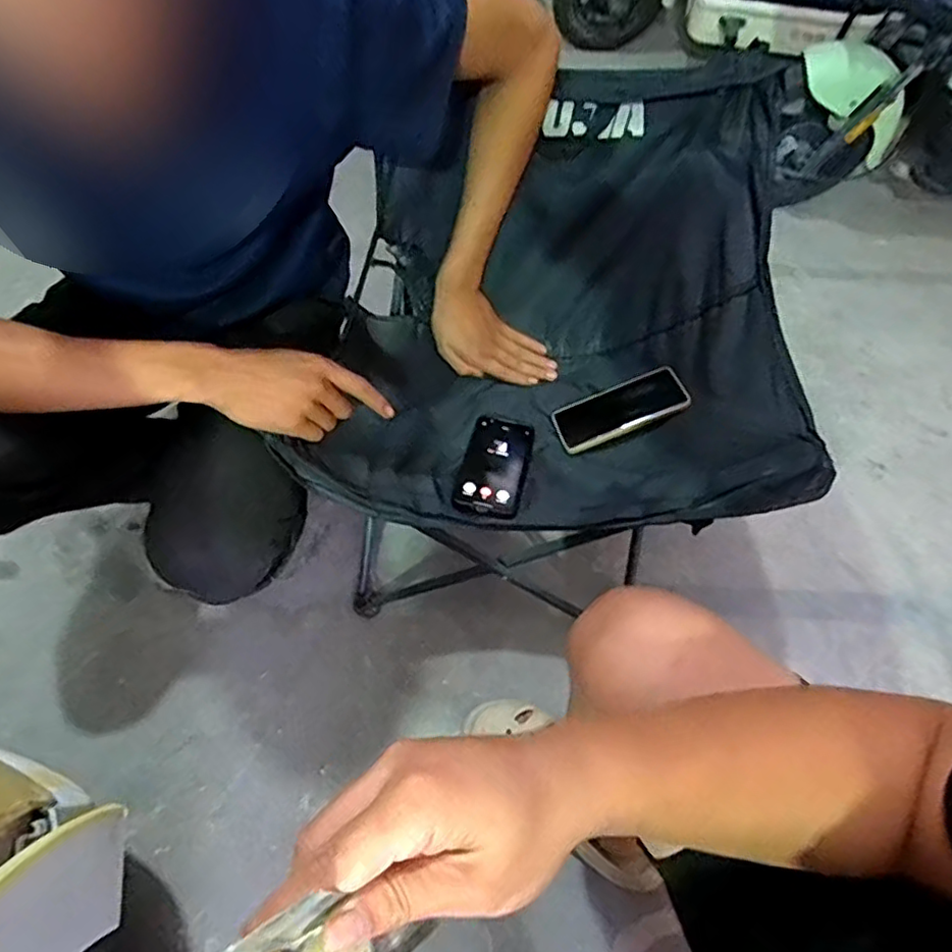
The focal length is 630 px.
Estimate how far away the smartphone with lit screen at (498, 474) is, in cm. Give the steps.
Edge pixels: (505, 419), (481, 516)
True size ≈ 12.2 cm
Size in the image = sqrt((505 - 481)^2 + (516 - 419)^2) = 100 px
Distance from the camera = focal length * true size / size in the image = 630 * 12.2 / 100 = 76.9 cm
